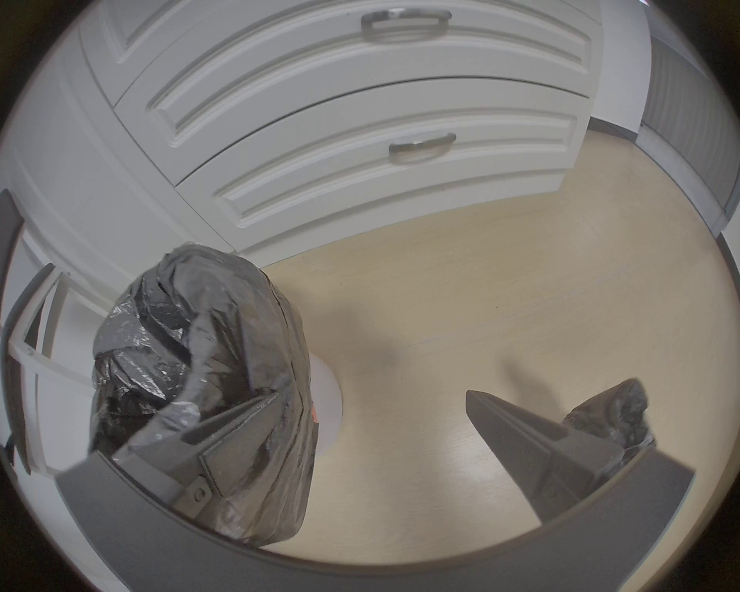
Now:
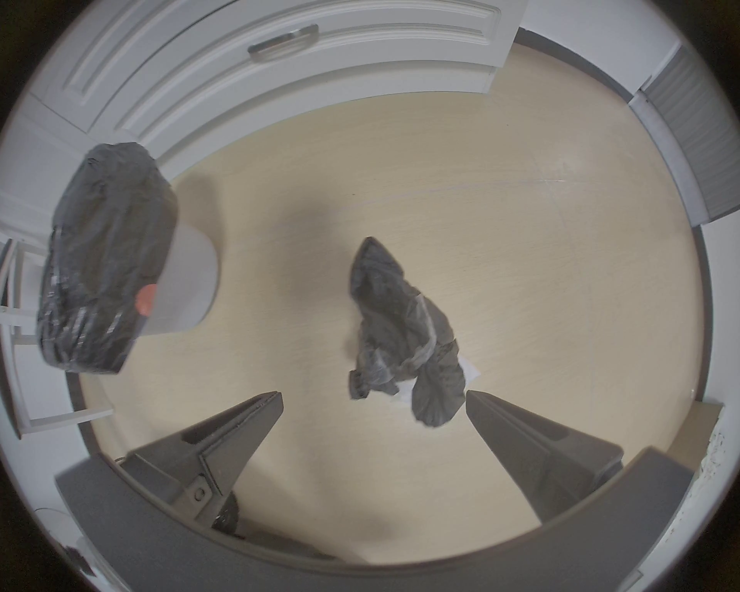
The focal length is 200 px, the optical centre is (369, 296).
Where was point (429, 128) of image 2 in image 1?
[537, 232]
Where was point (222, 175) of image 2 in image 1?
[345, 273]
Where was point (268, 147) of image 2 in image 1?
[395, 250]
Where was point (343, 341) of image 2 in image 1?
hidden
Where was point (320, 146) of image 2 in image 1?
[452, 253]
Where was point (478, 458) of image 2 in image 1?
out of view
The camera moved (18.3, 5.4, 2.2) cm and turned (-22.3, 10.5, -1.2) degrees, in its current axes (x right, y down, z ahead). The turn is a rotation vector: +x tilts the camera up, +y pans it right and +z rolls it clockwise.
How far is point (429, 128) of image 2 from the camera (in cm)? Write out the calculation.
Match in image 1: (537, 232)
Lens distortion: too large to triangulate
Depth ≈ 28.9 cm
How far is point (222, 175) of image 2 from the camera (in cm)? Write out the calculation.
Match in image 1: (345, 273)
Lens distortion: too large to triangulate
Depth ≈ 30.3 cm
